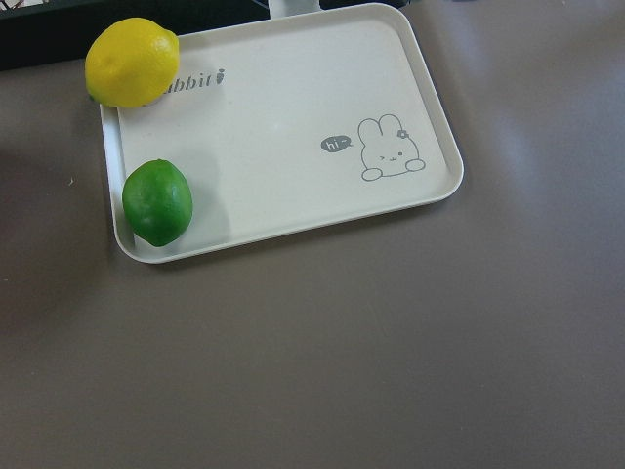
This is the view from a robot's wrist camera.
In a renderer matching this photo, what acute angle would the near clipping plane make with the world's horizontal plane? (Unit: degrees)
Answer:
Roughly 18 degrees.
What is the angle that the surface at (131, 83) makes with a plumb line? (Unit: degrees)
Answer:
Roughly 25 degrees.
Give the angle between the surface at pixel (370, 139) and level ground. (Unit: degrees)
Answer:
Roughly 0 degrees.
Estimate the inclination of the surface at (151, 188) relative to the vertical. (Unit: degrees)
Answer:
Roughly 87 degrees.
